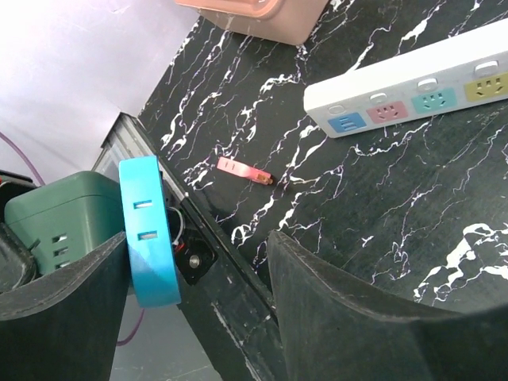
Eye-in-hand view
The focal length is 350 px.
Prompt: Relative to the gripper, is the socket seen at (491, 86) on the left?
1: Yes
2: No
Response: 2

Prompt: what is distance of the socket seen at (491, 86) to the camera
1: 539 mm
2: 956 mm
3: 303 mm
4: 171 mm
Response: 3

